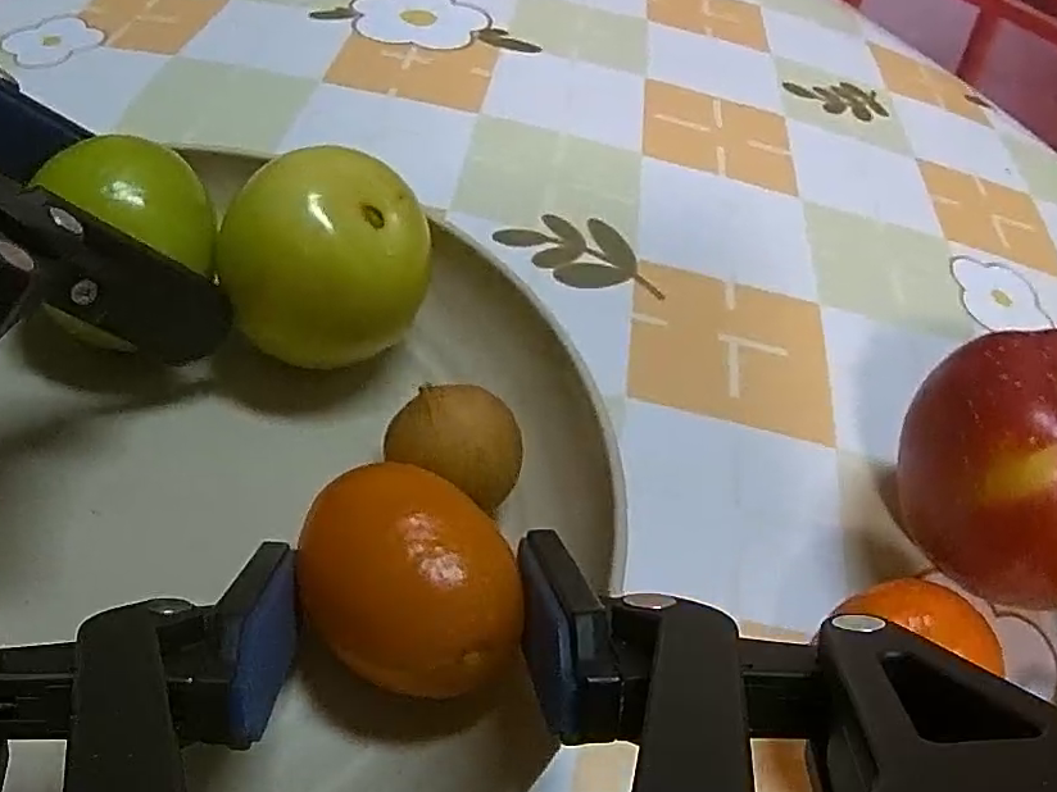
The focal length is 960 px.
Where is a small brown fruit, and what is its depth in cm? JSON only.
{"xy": [458, 435], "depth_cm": 17.4}
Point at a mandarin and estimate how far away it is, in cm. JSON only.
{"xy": [408, 578], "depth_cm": 12.7}
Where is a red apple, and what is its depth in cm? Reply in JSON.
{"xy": [1043, 451], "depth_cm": 15.4}
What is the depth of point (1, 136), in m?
0.203
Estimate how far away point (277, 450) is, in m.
0.200
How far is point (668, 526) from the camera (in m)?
0.200
